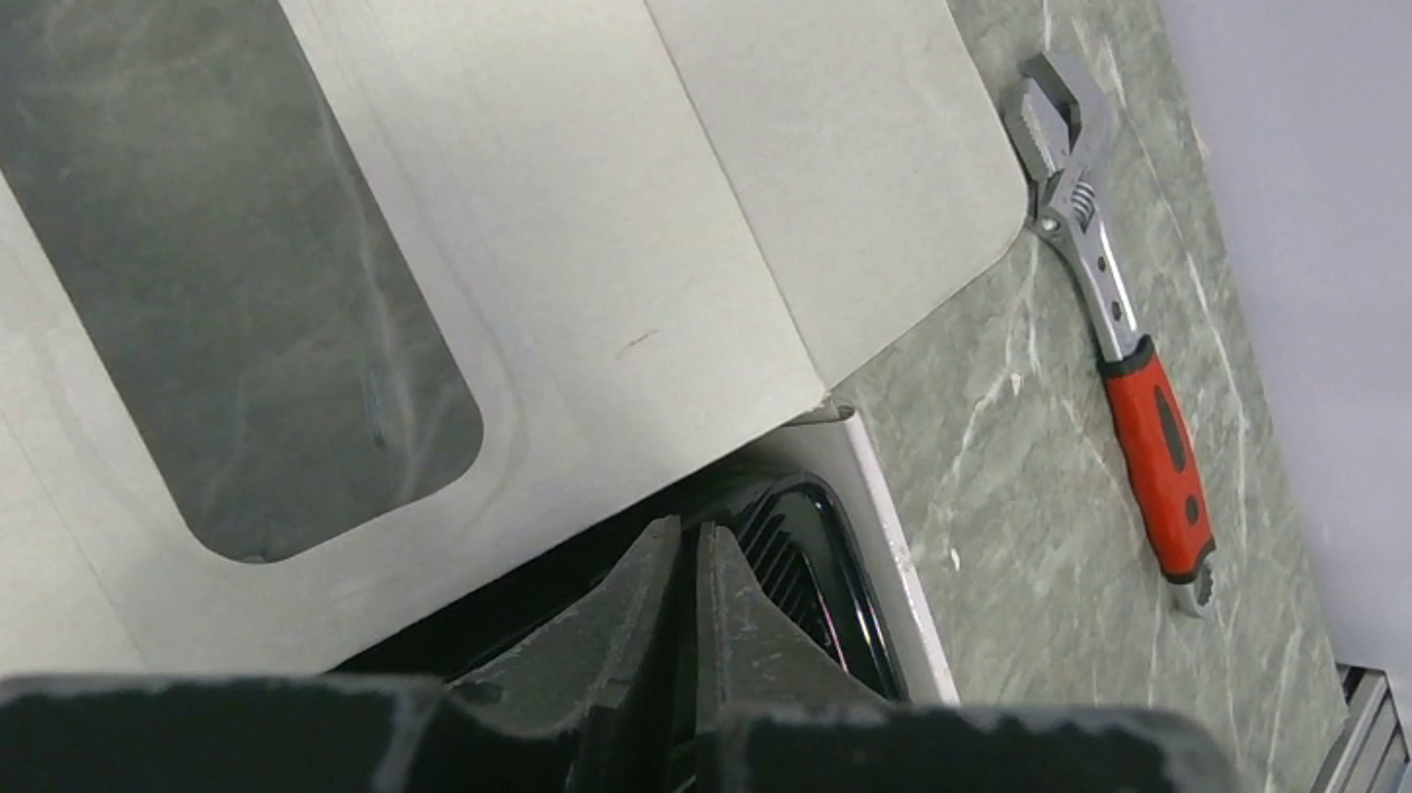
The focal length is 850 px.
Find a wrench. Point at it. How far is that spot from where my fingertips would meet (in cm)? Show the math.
Where the fingertips would meet: pixel (690, 540), depth: about 14.9 cm
Wrench: pixel (1058, 113), depth: about 31.8 cm
Forward = object depth - fingertip depth = 31.8 - 14.9 = 16.9 cm
Right of the fingertips: about 13.2 cm
Down from the fingertips: about -14.2 cm
Straight-line distance = sqrt(forward^2 + right^2 + down^2) = sqrt(16.9^2 + 13.2^2 + (-14.2)^2) = 25.7 cm
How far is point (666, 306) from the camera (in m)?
0.16
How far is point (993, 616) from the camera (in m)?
0.31
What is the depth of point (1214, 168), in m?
0.45
